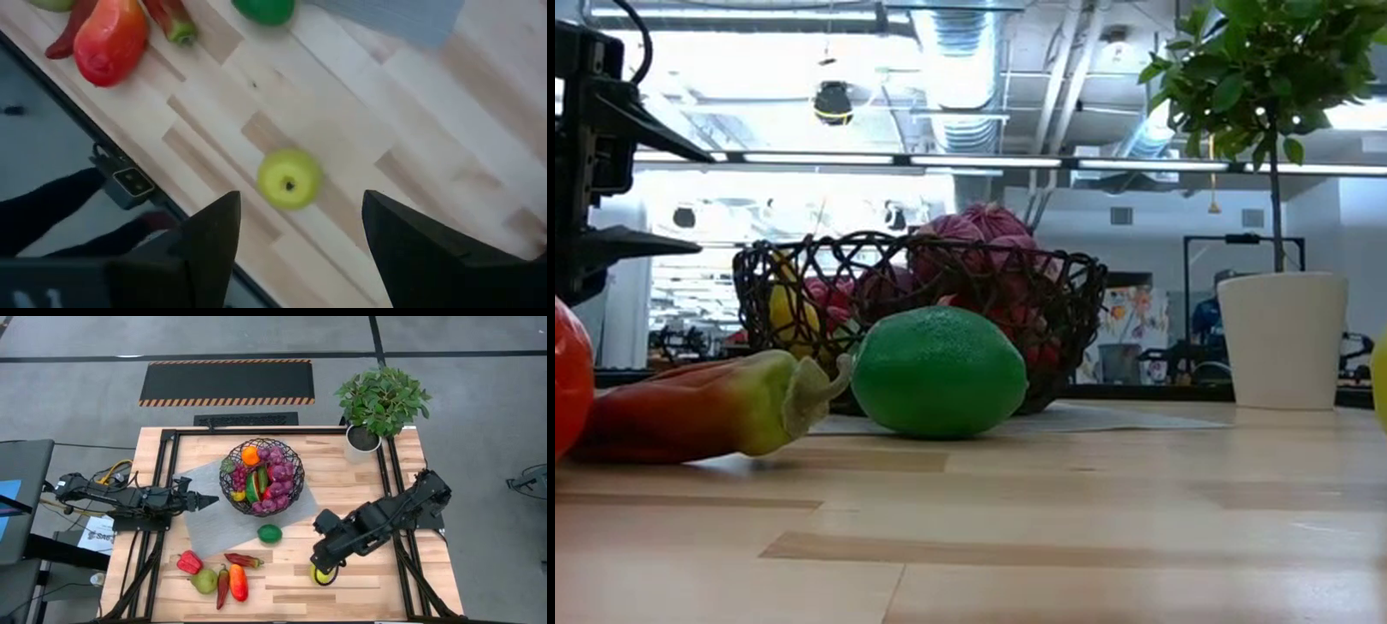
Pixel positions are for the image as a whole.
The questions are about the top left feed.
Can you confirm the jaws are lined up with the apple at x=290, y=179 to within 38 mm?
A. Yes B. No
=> B
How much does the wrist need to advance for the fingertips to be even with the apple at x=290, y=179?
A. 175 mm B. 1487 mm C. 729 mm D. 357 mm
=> A
